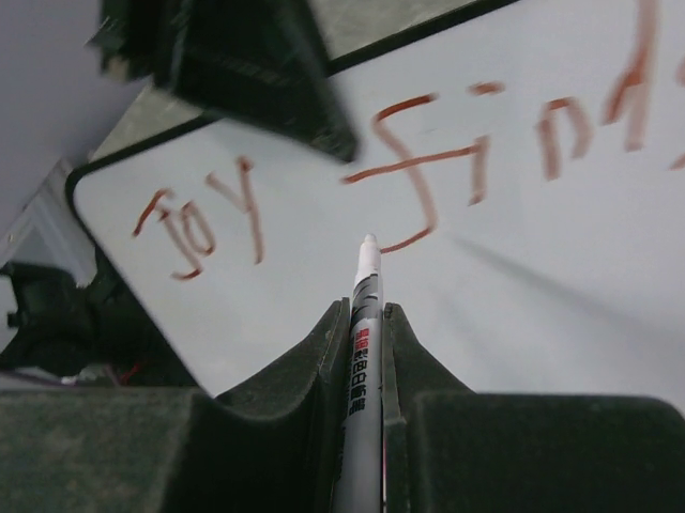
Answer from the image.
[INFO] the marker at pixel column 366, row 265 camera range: 6.5 inches
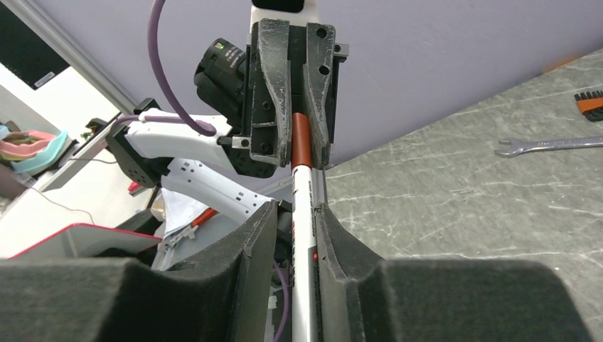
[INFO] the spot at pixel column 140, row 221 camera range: 44.8 inches
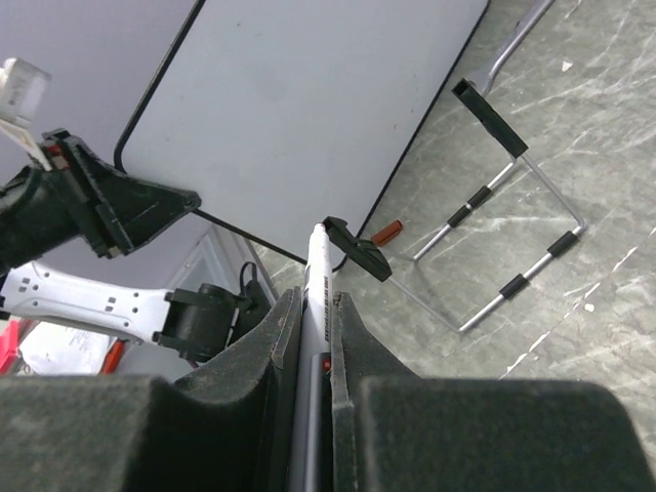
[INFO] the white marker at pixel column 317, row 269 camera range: 5.8 inches
